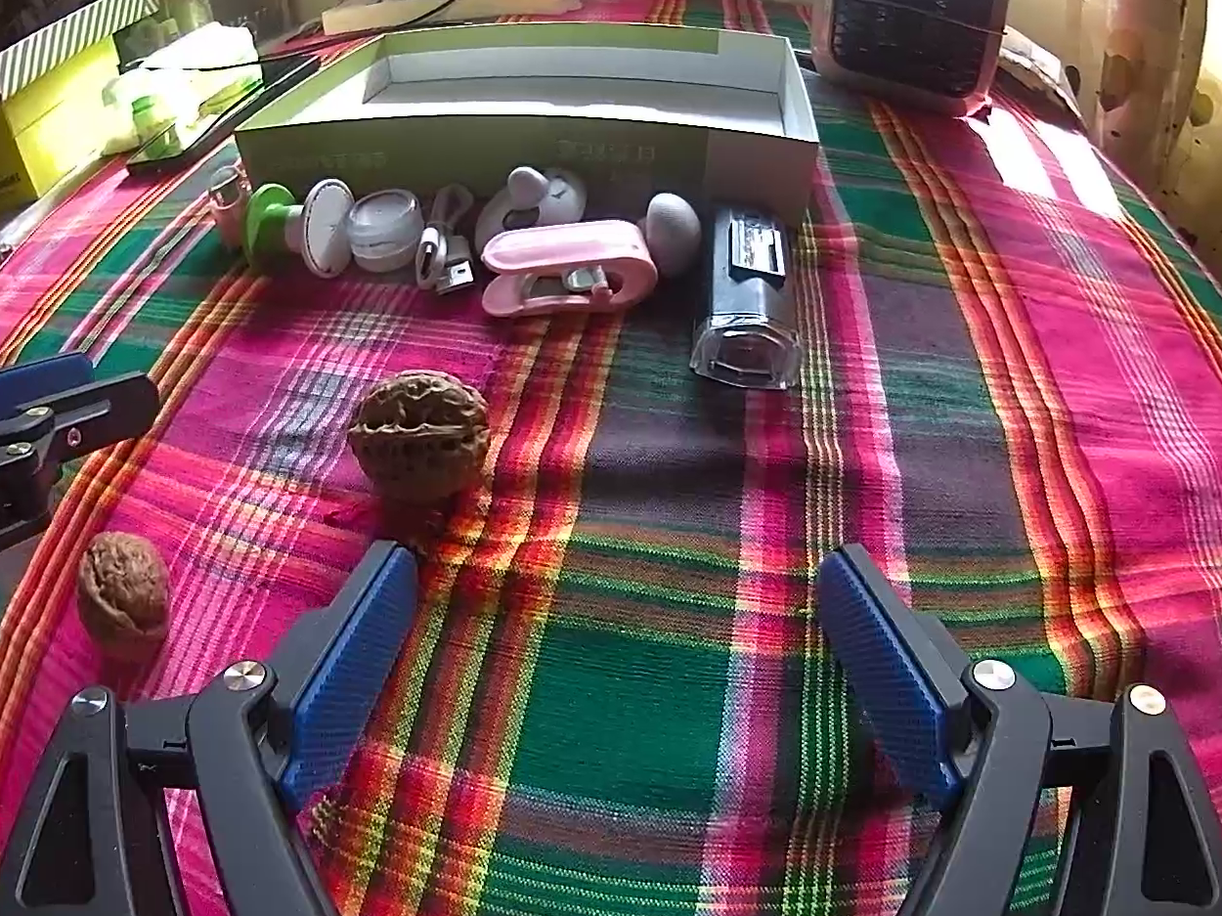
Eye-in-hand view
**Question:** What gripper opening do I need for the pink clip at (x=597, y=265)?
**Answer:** roughly 2.4 cm

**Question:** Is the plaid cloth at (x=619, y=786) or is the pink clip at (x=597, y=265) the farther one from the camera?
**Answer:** the pink clip

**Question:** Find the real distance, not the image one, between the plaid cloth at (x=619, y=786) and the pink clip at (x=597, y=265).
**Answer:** roughly 12.6 cm

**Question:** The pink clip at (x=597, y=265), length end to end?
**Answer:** roughly 4.4 cm

